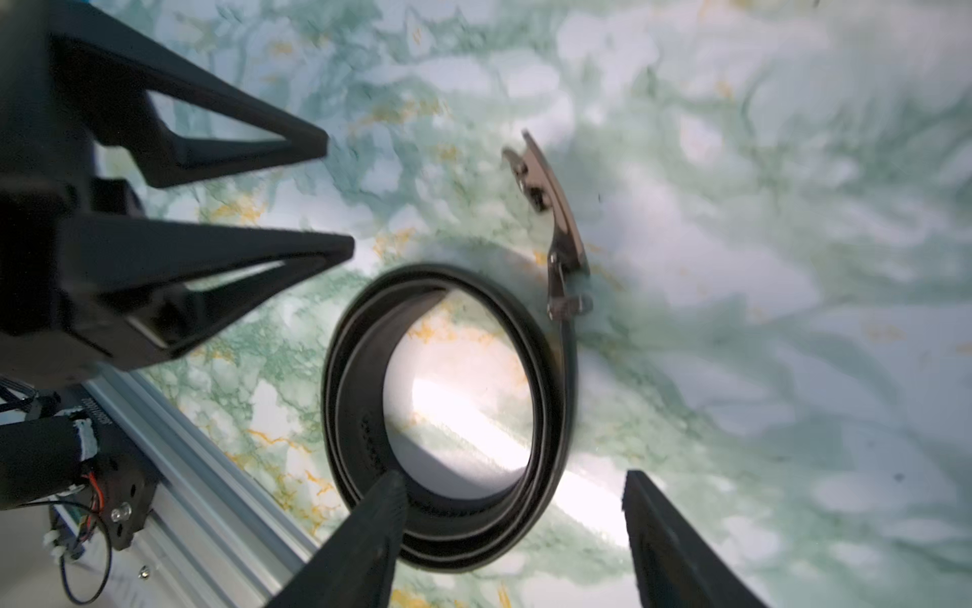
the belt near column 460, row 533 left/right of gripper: left
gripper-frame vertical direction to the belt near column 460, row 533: down
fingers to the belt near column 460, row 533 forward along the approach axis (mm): 39
